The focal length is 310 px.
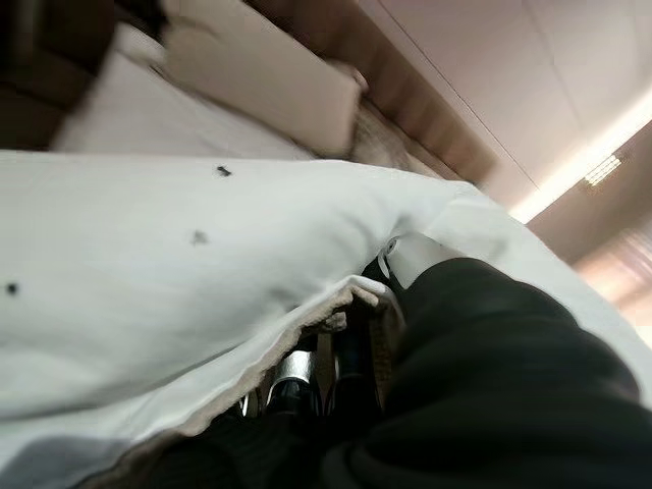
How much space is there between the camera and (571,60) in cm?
142.5

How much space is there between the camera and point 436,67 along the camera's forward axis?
4.107 ft

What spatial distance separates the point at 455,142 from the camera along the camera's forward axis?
4.595 ft

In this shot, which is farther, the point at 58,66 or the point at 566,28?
the point at 566,28

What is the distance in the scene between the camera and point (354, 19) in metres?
0.976

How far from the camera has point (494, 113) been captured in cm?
149.1

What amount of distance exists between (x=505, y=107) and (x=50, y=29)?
1.710 m

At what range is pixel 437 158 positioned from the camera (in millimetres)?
1419

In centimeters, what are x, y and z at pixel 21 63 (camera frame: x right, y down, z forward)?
(-61.6, -38.6, 64.2)

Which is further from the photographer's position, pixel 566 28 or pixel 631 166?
pixel 631 166

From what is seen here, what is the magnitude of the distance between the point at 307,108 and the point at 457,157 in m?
0.928

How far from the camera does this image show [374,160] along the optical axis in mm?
943

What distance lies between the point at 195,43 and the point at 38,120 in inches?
13.59

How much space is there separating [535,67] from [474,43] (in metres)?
0.386

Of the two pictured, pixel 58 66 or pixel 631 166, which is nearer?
pixel 58 66

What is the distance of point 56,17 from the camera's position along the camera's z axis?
710 mm

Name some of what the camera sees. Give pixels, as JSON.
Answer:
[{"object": "duvet", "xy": [154, 256]}]

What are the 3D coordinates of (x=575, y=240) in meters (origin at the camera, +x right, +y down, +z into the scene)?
(1.728, -0.052, 2.096)
